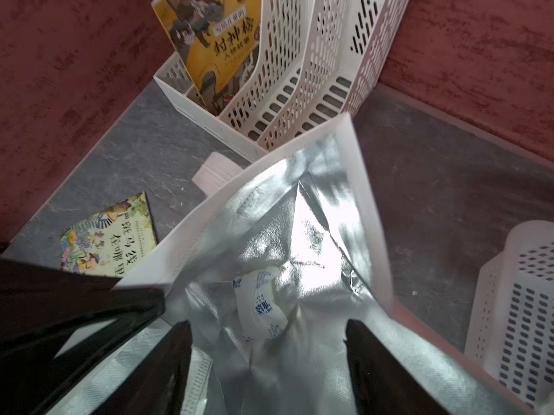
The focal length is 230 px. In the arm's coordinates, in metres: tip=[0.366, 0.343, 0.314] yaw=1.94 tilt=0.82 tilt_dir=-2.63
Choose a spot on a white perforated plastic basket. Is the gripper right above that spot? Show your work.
White perforated plastic basket: pixel (533, 340)
Going straight down, the gripper lands at: (293, 305)
Gap right in the picture ≈ 0.318 m
Gap up in the picture ≈ -0.036 m
Picture right, in the arm's axes = (cos(yaw), sin(yaw)) = (cos(1.94), sin(1.94)) = (-0.361, 0.933)
Picture up, in the arm's axes = (-sin(yaw), cos(yaw)) = (-0.933, -0.361)
Move = gap right × picture right + gap up × picture up = 0.318 × (-0.361, 0.933) + (-0.036) × (-0.933, -0.361) = (-0.081, 0.310) m
Target = tip + move = (0.366, 0.343) + (-0.081, 0.310) = (0.285, 0.653) m
Length of the move = √((-0.081)² + 0.310²) = 0.320 m
Lined up (within 0.02 m)? 0.320 ≥ 0.02, so no
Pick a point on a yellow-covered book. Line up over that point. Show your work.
Yellow-covered book: pixel (212, 29)
Going straight down, the gripper lands at: (293, 305)
Gap right in the picture ≈ -0.093 m
Gap up in the picture ≈ 0.332 m
Picture right, in the arm's axes = (cos(yaw), sin(yaw)) = (cos(1.94), sin(1.94)) = (-0.361, 0.933)
Picture up, in the arm's axes = (-sin(yaw), cos(yaw)) = (-0.933, -0.361)
Move = gap right × picture right + gap up × picture up = -0.093 × (-0.361, 0.933) + 0.332 × (-0.933, -0.361) = (-0.276, -0.207) m
Target = tip + move = (0.366, 0.343) + (-0.276, -0.207) = (0.090, 0.136) m
Length of the move = √((-0.276)² + (-0.207)²) = 0.345 m
Lined up before moving (within 0.02 m)? 0.345 ≥ 0.02, so no
